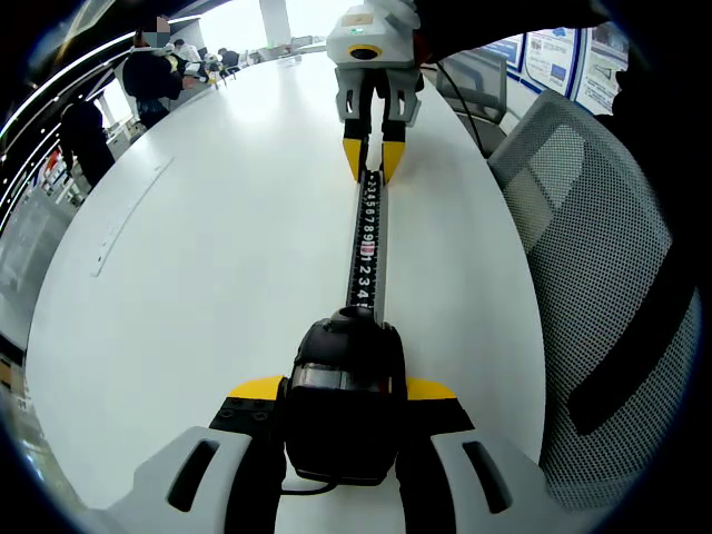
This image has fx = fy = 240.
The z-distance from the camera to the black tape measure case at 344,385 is 7 cm.
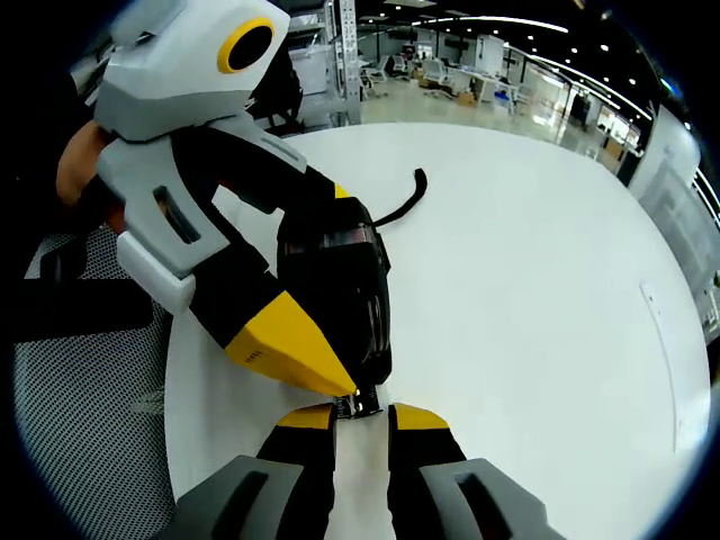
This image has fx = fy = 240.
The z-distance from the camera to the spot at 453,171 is 27 cm.
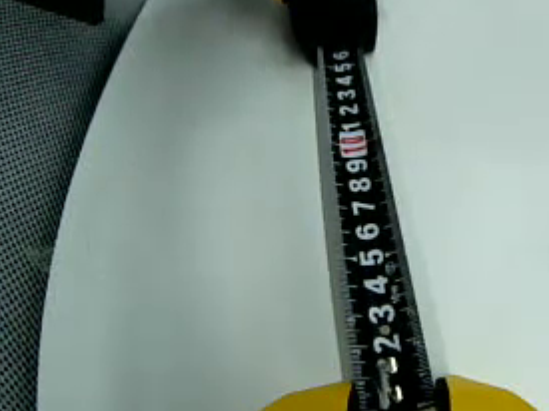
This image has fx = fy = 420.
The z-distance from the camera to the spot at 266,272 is 16 cm.
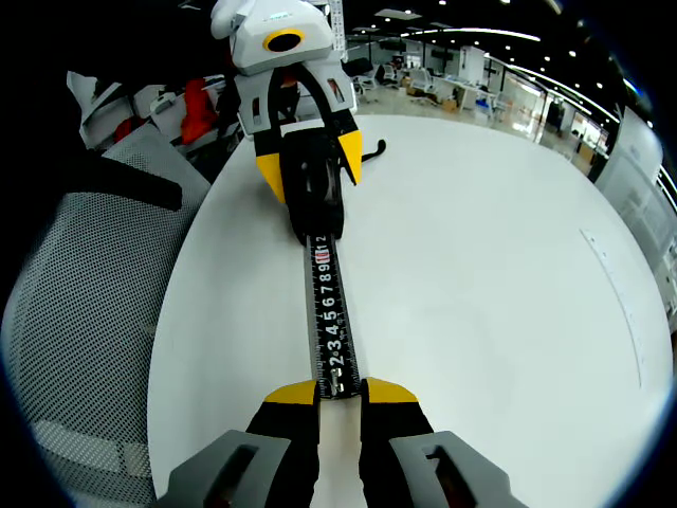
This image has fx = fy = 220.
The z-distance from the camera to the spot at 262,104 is 15 cm.
